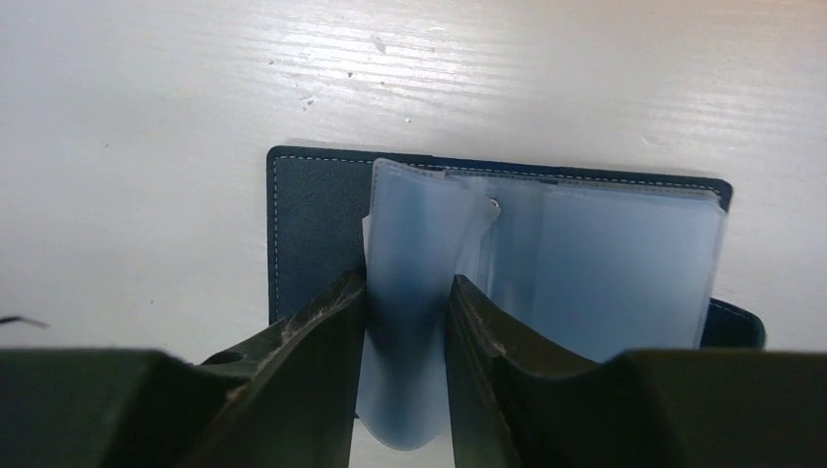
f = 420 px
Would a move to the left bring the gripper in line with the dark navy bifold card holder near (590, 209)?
nope

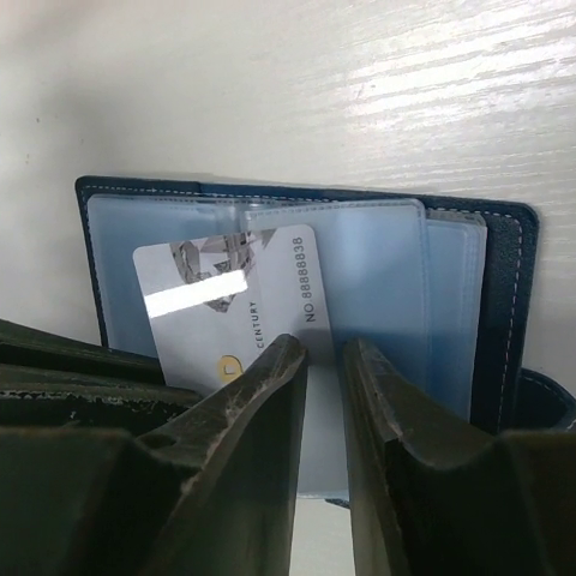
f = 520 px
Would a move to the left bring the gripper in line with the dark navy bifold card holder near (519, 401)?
nope

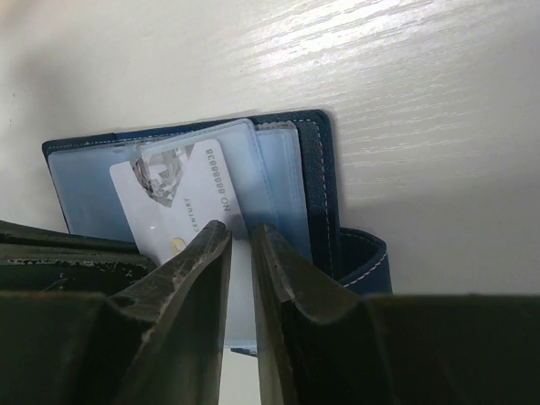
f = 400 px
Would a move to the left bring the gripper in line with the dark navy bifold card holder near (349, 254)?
nope

